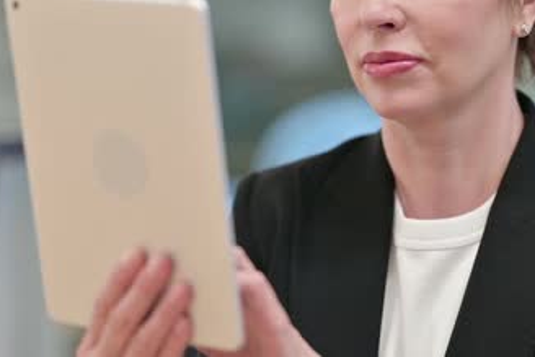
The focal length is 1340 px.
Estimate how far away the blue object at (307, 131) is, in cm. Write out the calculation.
Endpoints: (251, 167), (378, 117)
Physical size ≈ 42.1 cm
Size in pixels = √((378 − 251)² + (167 − 117)²) = 136 px
Distance = focal length × physical size ÷ size in pixels = 1340 × 42.1 ÷ 136 = 414.8 cm
